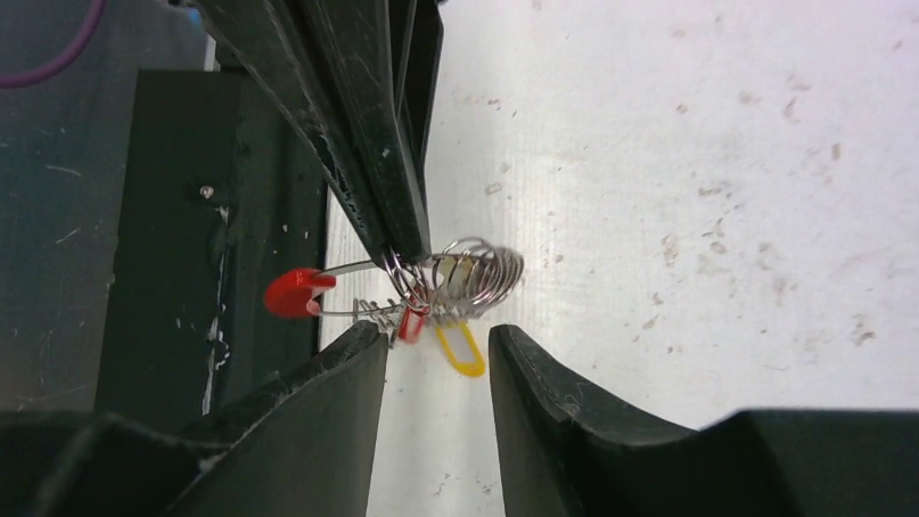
Prompt: Which direction and how far sideways to align the fingertips with the red-headed key at (298,292)? Reply in plain English.
Response: Close to 4.8 centimetres left.

Prompt: Which direction and how far sideways to align the fingertips with the yellow-headed key at (461,357)? Reply in plain English.
Response: Close to 1.4 centimetres right.

Prompt: Along the approach axis, how far is the yellow-headed key at (461,357) ahead of the jaws? Reply in plain English.
Response: 7.8 centimetres from the fingertips.

Prompt: what's the forward distance to the red-headed key at (298,292) from the fingertips along the gripper's axis
Reply in plain English.
Response: I'd say 2.4 centimetres.

